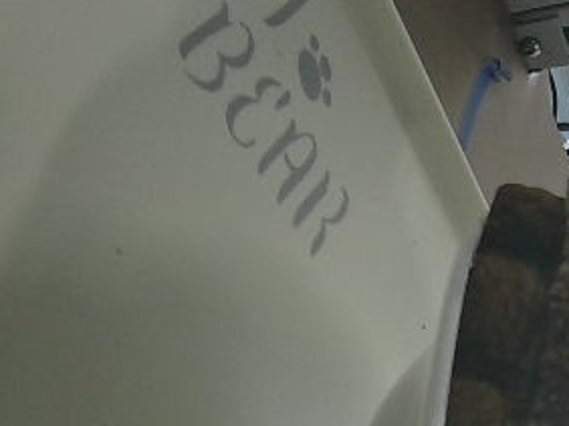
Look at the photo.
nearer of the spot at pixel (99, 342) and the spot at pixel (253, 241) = The spot at pixel (99, 342)
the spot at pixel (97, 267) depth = 20.8 centimetres
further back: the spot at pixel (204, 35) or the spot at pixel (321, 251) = The spot at pixel (321, 251)
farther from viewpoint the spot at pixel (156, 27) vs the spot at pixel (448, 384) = The spot at pixel (156, 27)
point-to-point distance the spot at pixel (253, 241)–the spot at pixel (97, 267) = 6.3 centimetres
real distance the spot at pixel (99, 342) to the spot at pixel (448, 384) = 8.7 centimetres
